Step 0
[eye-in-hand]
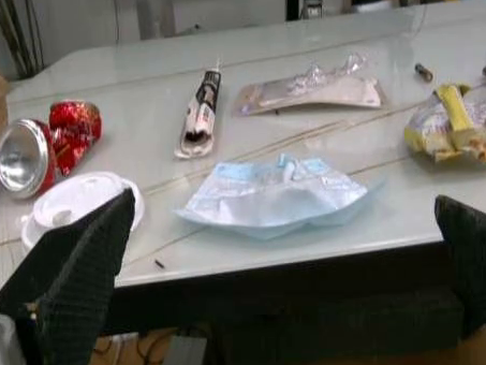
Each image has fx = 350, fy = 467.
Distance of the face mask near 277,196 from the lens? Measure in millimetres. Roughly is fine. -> 261 millimetres
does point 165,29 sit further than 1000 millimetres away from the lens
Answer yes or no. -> Yes
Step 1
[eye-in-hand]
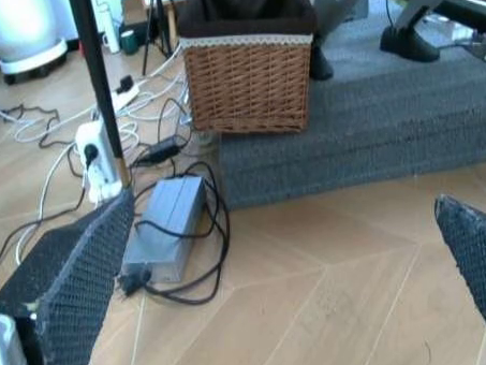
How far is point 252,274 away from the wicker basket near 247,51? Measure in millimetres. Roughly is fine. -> 382 millimetres
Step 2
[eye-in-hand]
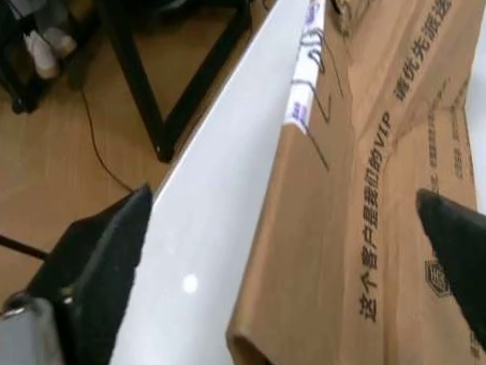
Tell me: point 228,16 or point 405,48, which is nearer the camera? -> Point 405,48
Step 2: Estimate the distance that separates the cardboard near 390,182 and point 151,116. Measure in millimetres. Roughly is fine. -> 1194 millimetres
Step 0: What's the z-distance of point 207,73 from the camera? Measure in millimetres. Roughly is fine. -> 499 millimetres
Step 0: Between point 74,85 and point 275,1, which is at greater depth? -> Point 275,1
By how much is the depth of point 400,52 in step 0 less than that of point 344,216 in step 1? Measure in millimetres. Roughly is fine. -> 231 millimetres
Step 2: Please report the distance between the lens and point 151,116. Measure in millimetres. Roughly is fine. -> 1279 millimetres
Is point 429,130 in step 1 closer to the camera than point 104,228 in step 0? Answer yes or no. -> No
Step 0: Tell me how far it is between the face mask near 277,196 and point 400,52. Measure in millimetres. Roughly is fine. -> 455 millimetres
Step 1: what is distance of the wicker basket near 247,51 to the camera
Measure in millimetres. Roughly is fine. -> 811 millimetres
